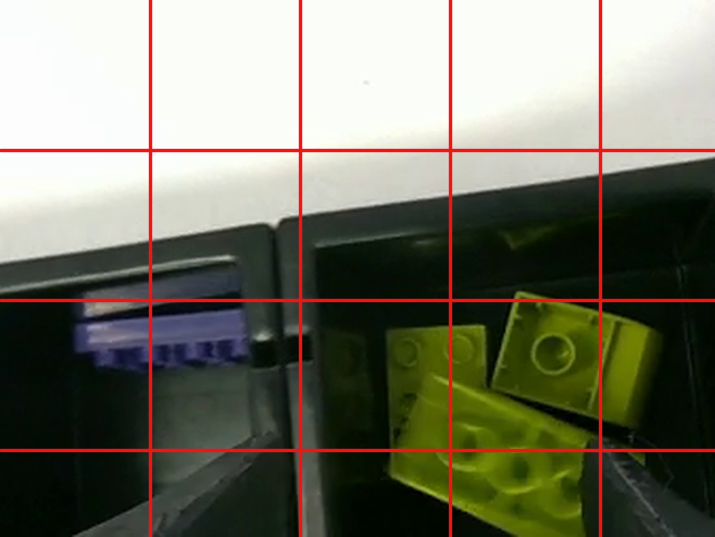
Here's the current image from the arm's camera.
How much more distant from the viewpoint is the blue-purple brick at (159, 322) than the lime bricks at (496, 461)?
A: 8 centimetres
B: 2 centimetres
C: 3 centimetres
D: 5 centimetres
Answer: D: 5 centimetres
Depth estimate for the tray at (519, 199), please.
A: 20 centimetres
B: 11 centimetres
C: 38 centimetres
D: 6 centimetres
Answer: A: 20 centimetres
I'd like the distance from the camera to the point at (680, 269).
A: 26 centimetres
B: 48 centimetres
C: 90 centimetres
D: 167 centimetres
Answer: A: 26 centimetres
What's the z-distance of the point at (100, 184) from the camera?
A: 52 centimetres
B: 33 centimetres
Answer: B: 33 centimetres
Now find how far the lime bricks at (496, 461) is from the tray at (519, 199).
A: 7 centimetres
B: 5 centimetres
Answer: A: 7 centimetres
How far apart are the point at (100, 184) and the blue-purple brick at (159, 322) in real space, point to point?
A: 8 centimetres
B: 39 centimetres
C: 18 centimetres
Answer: A: 8 centimetres
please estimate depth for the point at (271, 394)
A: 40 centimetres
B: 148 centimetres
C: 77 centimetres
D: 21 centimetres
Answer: D: 21 centimetres
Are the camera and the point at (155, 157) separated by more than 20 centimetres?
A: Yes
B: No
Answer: A: Yes
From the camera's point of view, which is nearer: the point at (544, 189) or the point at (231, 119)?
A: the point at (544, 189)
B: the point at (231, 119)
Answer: A: the point at (544, 189)
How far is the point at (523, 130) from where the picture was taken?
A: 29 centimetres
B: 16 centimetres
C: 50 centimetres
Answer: A: 29 centimetres
